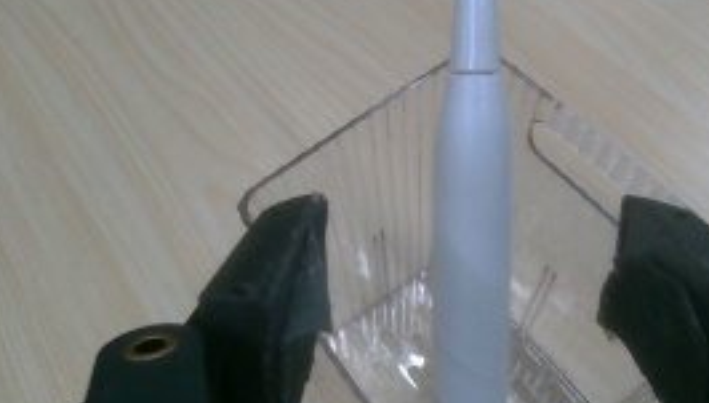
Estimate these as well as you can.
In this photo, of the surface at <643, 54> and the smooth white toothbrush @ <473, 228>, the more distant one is the surface at <643, 54>.
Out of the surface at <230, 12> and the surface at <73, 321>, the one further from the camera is the surface at <230, 12>.
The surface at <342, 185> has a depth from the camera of 0.186 metres.
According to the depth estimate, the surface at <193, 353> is 0.065 metres from the camera.
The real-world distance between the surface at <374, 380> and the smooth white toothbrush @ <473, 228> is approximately 0.108 metres.
